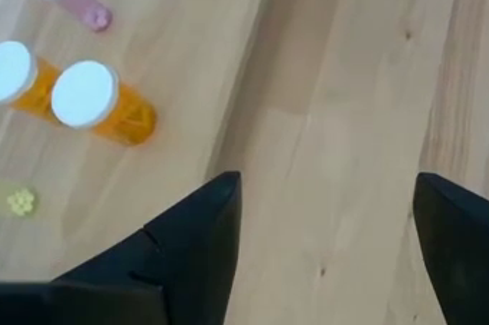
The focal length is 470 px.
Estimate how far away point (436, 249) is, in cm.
9.3
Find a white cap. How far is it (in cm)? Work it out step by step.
Pixel: (85, 93)
Endpoints: (69, 125), (100, 63)
Apparent size = √((100 - 69)² + (125 - 63)²) = 69 px
Actual size ≈ 4.5 cm
Distance from the camera = focal length · actual size / apparent size = 470 · 4.5 / 69 = 30.7 cm
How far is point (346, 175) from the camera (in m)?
0.359
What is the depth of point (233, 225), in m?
0.093
